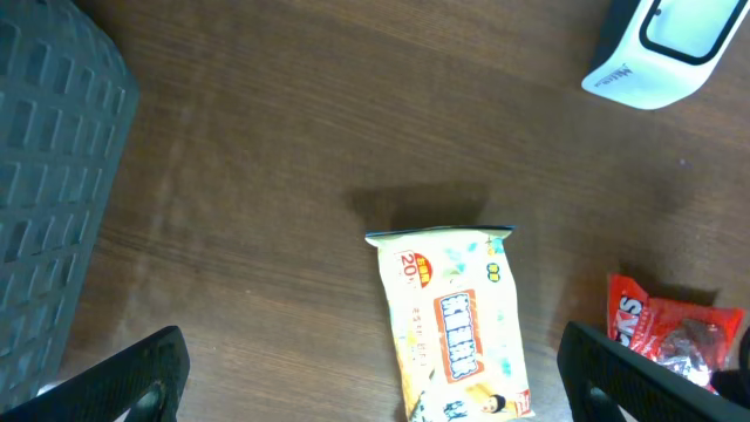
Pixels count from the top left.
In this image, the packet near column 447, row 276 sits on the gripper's right.
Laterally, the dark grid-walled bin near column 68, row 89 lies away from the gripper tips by 194 millimetres to the left.
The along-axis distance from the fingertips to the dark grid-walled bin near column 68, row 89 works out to 176 millimetres.
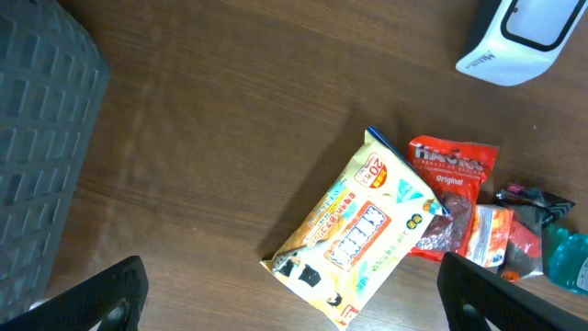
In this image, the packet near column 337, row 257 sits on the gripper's right.
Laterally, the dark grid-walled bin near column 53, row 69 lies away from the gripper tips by 194 millimetres to the left.
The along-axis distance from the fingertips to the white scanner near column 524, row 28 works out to 288 millimetres.
